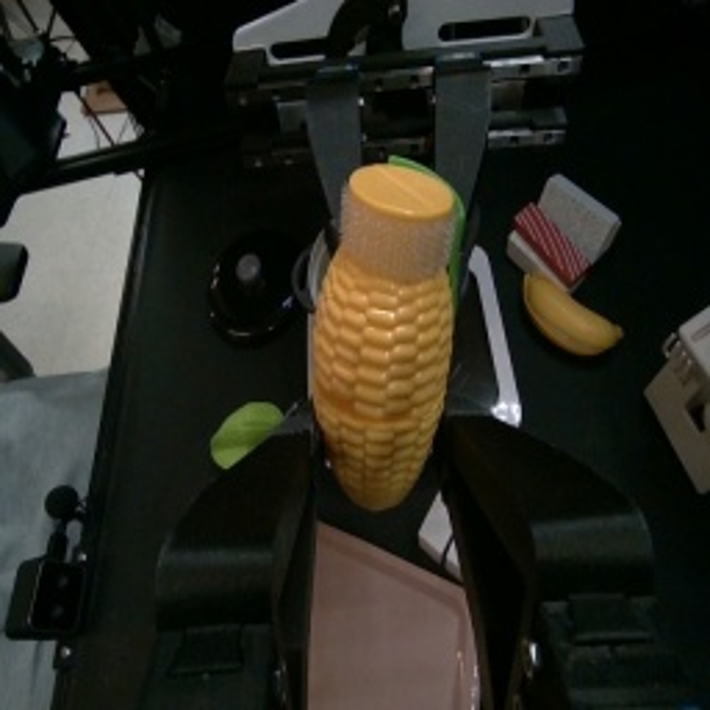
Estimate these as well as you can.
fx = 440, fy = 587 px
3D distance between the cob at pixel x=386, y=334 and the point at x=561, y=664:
57 mm
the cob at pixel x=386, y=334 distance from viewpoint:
100 mm
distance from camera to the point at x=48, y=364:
1353 mm
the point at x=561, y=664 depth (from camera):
66 mm
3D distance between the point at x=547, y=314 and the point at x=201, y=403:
355 mm
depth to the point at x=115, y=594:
390 mm
